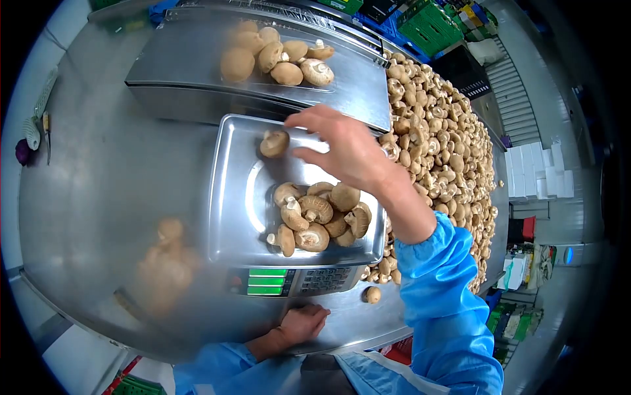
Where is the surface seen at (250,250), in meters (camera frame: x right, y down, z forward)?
(-0.094, 0.093, 0.311)

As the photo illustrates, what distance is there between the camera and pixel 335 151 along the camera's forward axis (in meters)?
0.222

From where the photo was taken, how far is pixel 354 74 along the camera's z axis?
33.5cm

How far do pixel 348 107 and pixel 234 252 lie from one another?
0.310 metres

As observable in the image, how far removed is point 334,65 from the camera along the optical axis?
322 mm

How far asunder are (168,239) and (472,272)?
517 millimetres

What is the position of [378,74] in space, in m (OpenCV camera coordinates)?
(0.147, -0.249, 0.356)

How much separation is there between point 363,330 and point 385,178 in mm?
544

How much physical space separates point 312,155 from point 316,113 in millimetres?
53

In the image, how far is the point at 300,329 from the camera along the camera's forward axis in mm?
359

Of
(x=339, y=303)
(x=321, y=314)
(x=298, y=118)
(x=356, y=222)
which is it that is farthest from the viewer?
(x=339, y=303)

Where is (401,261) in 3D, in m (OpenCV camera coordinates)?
(0.125, 0.092, 0.241)

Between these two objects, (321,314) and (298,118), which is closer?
(298,118)

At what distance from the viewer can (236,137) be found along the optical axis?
0.303 m

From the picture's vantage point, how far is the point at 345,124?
0.211m

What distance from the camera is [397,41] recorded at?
161.3cm

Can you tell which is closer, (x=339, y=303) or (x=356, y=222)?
(x=356, y=222)

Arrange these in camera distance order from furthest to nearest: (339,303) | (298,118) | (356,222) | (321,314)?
1. (339,303)
2. (321,314)
3. (356,222)
4. (298,118)

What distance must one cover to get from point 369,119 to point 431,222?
210 millimetres

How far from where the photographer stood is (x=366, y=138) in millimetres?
218

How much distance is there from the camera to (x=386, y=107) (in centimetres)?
35.4

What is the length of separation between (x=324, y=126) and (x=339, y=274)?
0.319m
